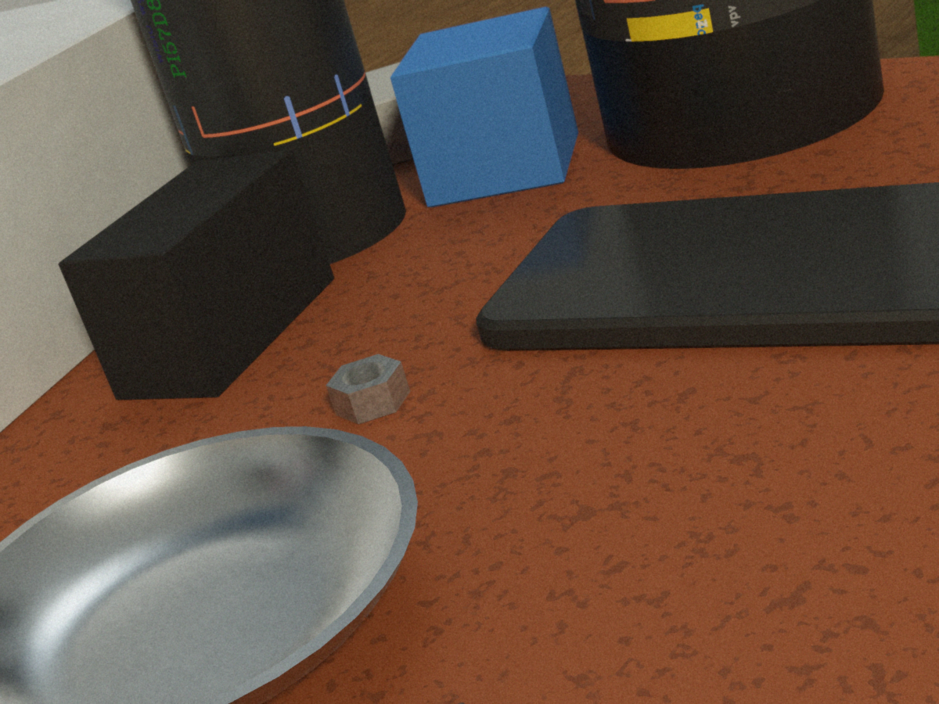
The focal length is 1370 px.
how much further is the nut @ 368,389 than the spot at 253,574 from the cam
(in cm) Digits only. 5
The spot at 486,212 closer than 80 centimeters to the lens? yes
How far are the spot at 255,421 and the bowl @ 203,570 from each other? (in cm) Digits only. 7
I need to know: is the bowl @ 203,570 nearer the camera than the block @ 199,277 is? yes
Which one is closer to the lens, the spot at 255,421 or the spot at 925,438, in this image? spot at 925,438
